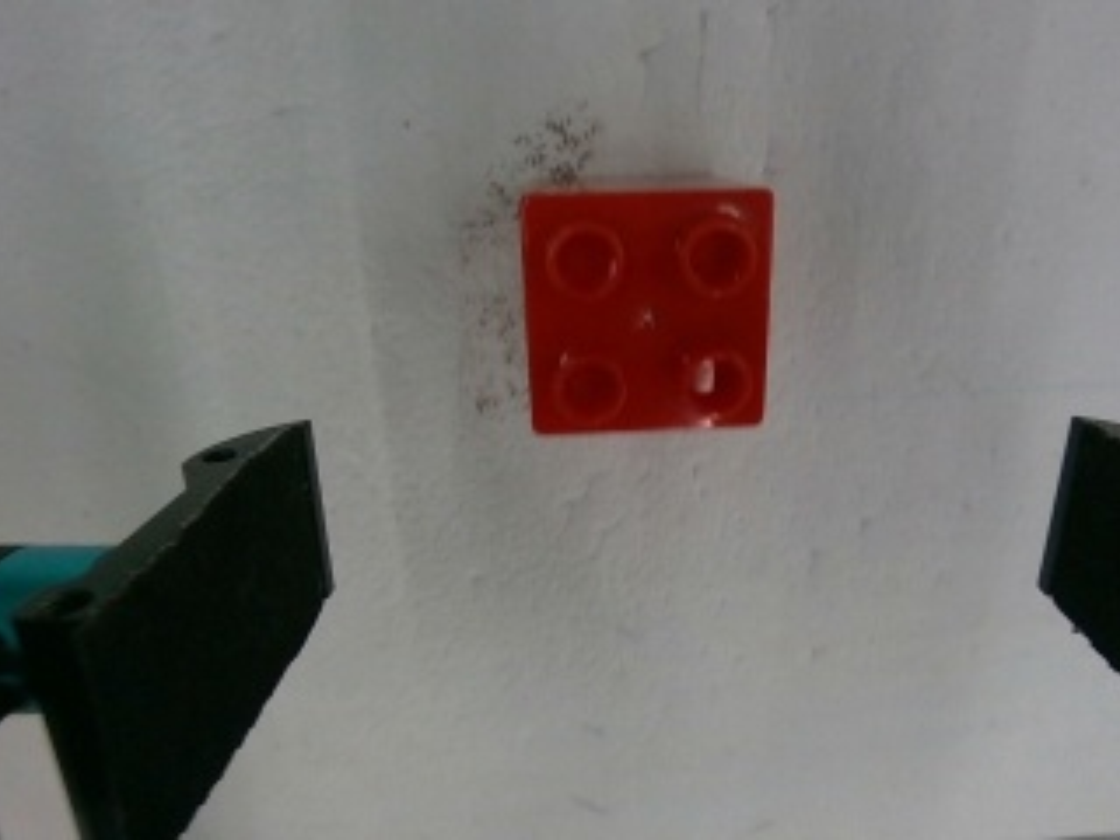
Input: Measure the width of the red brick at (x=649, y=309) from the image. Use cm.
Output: That'd be about 3.7 cm.
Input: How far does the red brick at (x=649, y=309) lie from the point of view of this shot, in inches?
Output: Depth: 4.6 in.
